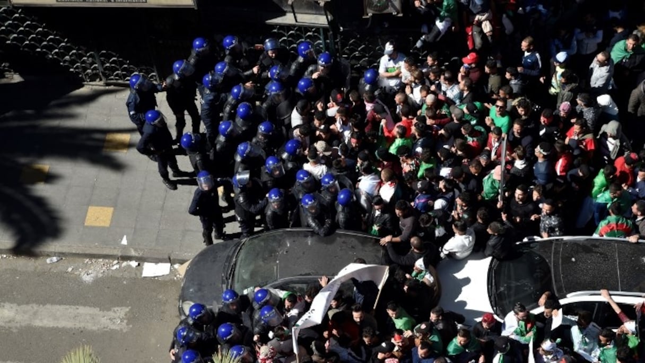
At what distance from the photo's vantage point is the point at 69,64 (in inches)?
638

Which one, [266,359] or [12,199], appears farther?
[12,199]

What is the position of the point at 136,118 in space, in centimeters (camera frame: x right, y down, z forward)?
(-272, -93, 1402)

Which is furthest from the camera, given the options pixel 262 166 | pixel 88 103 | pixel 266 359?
pixel 88 103

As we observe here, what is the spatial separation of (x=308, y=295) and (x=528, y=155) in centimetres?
358

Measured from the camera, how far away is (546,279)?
11.2 m

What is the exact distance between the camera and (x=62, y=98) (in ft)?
52.9

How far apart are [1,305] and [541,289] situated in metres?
7.52

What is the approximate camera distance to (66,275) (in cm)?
1400

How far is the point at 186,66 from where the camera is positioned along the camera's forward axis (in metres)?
14.0

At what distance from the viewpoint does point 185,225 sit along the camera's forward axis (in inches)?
564

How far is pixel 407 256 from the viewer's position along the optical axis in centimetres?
1161

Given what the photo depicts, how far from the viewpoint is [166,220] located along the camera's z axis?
14406mm

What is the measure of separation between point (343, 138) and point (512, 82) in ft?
8.32

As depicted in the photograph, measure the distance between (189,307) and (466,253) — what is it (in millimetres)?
3546

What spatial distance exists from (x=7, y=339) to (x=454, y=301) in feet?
20.4

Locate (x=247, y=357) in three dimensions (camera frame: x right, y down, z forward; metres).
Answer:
(-0.85, 1.99, 10.84)

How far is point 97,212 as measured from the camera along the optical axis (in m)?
14.5

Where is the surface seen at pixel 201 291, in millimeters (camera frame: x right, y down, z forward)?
(-1546, 1404, 12234)

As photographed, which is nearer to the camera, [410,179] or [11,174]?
[410,179]

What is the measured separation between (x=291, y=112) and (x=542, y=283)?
444cm

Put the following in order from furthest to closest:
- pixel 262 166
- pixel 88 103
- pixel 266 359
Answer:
pixel 88 103, pixel 262 166, pixel 266 359

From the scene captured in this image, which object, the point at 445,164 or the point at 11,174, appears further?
the point at 11,174
